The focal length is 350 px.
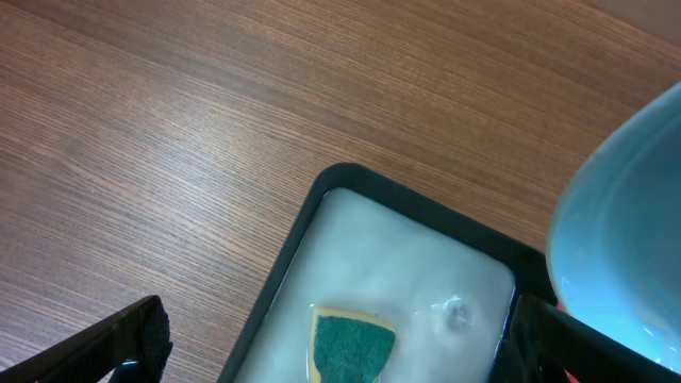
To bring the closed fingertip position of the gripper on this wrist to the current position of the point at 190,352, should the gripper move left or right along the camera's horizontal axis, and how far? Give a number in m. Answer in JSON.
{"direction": "left", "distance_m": 0.104}

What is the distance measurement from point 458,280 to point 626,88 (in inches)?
10.42

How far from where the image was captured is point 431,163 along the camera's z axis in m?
0.296

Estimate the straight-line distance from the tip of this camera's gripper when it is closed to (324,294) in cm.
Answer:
16.7

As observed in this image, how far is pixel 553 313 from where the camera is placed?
79 millimetres

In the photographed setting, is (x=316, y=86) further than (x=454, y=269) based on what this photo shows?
Yes

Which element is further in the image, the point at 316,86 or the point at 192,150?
the point at 316,86

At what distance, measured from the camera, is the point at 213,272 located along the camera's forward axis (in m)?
0.255

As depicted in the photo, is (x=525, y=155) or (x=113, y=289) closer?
(x=113, y=289)

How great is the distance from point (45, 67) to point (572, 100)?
0.467 metres

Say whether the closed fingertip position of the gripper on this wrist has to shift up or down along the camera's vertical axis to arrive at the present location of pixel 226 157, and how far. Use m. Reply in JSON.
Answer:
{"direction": "up", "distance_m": 0.061}

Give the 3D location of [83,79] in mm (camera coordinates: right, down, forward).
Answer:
(-212, -93, 281)

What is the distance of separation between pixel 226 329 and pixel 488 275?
204 mm

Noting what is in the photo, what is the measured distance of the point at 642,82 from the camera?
0.341 metres

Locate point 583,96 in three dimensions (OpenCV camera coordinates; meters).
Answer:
(0.234, -0.093, 0.330)

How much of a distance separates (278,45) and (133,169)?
16.1 cm

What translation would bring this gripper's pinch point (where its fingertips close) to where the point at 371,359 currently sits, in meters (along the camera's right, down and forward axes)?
(0.021, 0.074, 0.127)

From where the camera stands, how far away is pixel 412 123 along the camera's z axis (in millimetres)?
303

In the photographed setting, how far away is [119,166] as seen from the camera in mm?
267

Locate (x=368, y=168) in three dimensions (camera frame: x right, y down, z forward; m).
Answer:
(0.023, -0.020, 0.289)

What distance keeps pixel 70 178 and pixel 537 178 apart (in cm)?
38.2

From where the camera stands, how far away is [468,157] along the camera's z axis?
301mm

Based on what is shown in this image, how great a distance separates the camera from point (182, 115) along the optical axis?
282 millimetres

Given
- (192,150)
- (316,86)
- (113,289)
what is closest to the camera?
(113,289)

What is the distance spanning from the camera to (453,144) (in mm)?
303

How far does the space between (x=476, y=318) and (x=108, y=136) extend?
321mm

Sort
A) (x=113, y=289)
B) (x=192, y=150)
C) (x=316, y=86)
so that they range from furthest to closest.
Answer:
1. (x=316, y=86)
2. (x=192, y=150)
3. (x=113, y=289)
